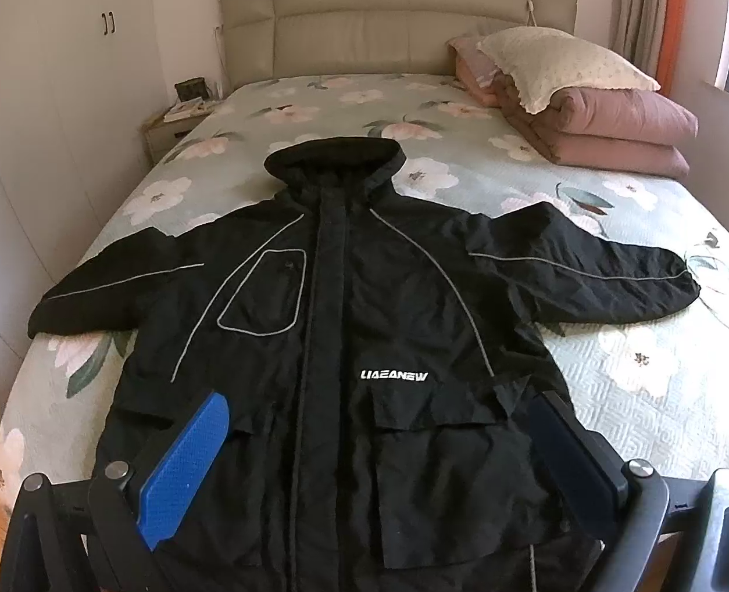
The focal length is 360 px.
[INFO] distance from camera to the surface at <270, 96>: 130 centimeters
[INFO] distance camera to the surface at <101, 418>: 35 centimeters
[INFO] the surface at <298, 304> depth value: 46 centimeters
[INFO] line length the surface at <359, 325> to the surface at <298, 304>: 9 centimeters
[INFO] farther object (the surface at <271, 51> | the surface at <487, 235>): The surface at <271, 51>
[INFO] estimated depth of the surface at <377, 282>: 49 centimeters
